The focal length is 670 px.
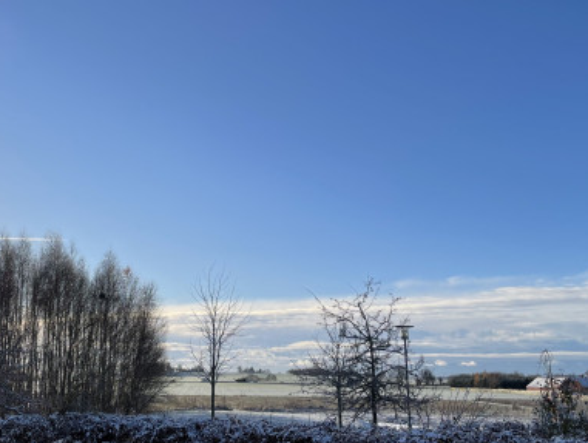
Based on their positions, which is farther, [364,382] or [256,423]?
[364,382]

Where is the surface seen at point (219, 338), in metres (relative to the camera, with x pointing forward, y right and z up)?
(22.39, -2.51, -3.93)

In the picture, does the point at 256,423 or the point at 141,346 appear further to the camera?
the point at 141,346

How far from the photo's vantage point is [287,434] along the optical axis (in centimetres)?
883

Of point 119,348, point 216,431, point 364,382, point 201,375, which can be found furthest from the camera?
point 119,348

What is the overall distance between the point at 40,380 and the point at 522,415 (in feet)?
63.1

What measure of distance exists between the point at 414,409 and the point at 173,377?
2301 centimetres

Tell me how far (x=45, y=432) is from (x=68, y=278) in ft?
65.6

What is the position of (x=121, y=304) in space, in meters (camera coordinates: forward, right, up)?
(32.38, -8.51, -4.10)

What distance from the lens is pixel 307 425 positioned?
30.5ft

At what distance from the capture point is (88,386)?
29068 mm

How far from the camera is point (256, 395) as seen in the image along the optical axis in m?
55.9

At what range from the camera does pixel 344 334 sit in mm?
16623

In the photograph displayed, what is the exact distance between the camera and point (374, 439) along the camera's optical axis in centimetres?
811

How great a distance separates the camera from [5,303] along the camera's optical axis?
26.9m

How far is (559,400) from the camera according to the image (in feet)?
46.7

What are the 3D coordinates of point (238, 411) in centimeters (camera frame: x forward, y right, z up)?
(3895, -328, -1099)

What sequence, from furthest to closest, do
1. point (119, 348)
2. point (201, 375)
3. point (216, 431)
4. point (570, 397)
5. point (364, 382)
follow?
1. point (119, 348)
2. point (201, 375)
3. point (364, 382)
4. point (570, 397)
5. point (216, 431)

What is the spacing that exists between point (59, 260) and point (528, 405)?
2495 cm

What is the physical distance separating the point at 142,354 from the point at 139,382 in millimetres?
1325

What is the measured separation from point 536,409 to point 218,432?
10320 mm

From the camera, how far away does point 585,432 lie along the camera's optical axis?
12104 mm

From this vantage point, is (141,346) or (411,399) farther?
(141,346)
